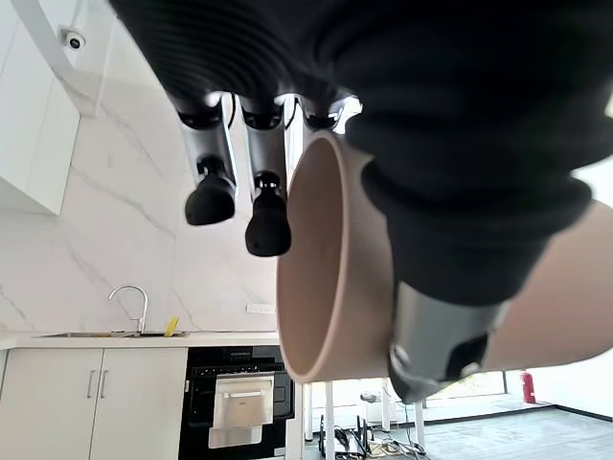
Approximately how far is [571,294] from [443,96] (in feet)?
0.342

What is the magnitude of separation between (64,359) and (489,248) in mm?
1980

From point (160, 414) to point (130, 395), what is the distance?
0.590 ft

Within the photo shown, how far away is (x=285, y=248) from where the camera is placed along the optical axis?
12.1 cm

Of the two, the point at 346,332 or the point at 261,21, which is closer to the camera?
the point at 261,21

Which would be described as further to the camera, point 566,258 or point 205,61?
point 566,258

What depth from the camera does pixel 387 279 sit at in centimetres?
9.2

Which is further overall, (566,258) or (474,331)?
(566,258)

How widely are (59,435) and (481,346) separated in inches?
79.85

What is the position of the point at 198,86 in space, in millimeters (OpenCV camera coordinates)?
(-31, -45, 85)

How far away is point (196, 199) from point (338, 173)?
6.1 centimetres

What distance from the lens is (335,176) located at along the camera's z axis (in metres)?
0.137

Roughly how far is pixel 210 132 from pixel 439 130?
94 millimetres

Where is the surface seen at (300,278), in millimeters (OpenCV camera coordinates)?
(-5, 17, 169)

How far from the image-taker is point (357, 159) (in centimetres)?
9.2

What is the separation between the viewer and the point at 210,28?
6.5 cm

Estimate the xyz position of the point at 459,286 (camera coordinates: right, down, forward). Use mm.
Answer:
(32, 8, 64)

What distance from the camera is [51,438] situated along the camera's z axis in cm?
142.1

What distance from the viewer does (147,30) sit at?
6.6 cm

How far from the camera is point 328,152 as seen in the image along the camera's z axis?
0.416 feet

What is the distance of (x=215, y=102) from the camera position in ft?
0.336

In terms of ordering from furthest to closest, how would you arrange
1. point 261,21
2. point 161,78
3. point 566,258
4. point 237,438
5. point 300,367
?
point 237,438 → point 300,367 → point 566,258 → point 161,78 → point 261,21

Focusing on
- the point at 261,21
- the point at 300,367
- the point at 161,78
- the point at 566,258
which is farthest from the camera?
the point at 300,367
